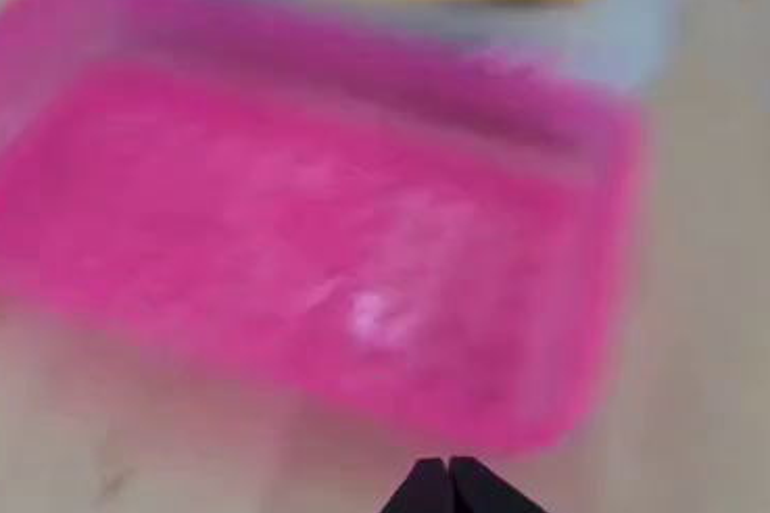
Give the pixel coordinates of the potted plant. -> This photo doesn't show any potted plant.
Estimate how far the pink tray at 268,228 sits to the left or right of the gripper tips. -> Approximately 0.050 m left.
